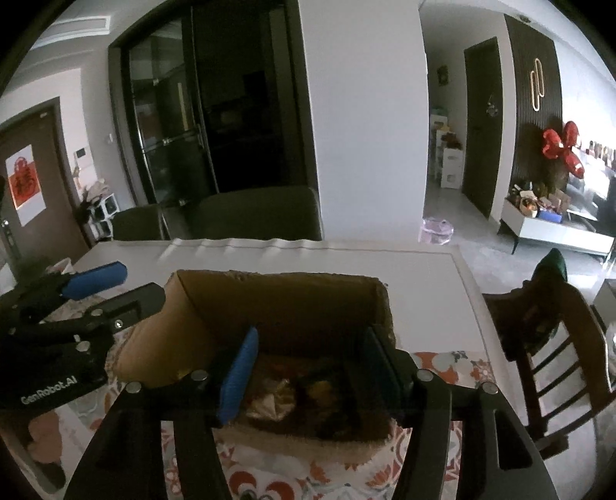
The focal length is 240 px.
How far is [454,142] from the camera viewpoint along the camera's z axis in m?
2.611

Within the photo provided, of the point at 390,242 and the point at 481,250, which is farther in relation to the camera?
the point at 481,250

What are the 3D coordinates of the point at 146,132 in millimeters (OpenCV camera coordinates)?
(-1280, -1022, 1292)

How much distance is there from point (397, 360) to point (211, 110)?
166.1 cm

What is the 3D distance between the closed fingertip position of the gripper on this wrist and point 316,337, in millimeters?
149

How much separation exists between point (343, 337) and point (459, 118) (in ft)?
12.018

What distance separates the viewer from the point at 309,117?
1.035 metres

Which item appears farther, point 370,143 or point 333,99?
point 370,143

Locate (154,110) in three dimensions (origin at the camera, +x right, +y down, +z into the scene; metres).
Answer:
(-1.154, -1.132, 1.182)

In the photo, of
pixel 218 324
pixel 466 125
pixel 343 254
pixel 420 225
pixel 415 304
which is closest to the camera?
pixel 218 324

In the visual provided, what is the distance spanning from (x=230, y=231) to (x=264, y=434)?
598 mm

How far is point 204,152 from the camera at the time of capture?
4.408 ft

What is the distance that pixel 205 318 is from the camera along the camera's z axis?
0.289 meters

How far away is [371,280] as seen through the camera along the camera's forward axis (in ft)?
0.691

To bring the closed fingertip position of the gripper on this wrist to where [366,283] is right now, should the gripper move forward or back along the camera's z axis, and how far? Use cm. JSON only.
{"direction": "forward", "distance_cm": 8.3}

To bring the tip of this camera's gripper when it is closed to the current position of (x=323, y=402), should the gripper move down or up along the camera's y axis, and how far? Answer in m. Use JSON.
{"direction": "down", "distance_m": 0.114}

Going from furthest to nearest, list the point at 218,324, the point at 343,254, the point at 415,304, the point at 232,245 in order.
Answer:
the point at 232,245 > the point at 343,254 > the point at 415,304 > the point at 218,324

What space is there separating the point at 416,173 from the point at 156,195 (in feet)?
6.326

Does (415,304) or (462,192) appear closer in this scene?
(415,304)

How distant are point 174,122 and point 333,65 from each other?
1138 millimetres

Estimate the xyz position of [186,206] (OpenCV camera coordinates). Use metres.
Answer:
(-0.988, -0.457, 1.644)

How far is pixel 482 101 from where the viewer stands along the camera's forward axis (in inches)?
67.34

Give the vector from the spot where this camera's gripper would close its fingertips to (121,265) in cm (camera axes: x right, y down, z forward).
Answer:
(-15.1, -3.6, 1.3)

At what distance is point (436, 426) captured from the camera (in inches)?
1.92

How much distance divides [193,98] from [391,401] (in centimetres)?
171.4

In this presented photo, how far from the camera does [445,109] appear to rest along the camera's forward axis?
108.43 inches

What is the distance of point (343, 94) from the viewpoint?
3.061 ft
